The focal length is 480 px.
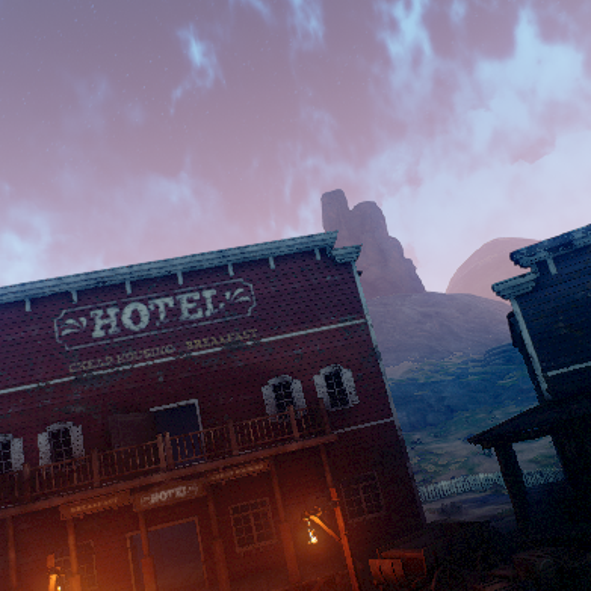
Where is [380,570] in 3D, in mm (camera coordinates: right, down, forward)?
(2048, 6698, 11124)

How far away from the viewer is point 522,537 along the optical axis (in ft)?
40.1

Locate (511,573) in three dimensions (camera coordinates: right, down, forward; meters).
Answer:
(5.03, 6.50, 10.62)

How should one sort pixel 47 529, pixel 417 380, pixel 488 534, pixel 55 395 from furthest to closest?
pixel 417 380 → pixel 55 395 → pixel 47 529 → pixel 488 534

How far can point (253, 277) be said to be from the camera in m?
19.6

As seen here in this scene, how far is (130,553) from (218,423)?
5.09 metres

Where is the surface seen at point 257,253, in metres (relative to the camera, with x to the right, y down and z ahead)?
(-1.51, -1.59, 19.74)

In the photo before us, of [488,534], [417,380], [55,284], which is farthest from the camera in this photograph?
[417,380]

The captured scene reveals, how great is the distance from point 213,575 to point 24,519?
6.64 meters

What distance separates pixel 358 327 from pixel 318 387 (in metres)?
2.96

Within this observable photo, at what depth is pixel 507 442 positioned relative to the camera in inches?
490

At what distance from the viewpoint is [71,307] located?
1866cm

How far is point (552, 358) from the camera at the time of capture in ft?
46.8

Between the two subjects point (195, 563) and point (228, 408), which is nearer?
point (228, 408)

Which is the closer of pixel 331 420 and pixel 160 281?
pixel 331 420

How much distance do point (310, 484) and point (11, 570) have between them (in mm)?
9321

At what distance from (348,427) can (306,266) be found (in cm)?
663

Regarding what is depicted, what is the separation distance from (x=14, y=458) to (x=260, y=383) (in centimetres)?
887

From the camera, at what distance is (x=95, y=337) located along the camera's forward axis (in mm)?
18284

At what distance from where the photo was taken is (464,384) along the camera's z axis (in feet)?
184

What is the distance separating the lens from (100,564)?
15513 mm

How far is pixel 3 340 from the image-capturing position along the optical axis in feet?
59.1

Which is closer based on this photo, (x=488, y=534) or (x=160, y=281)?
(x=488, y=534)
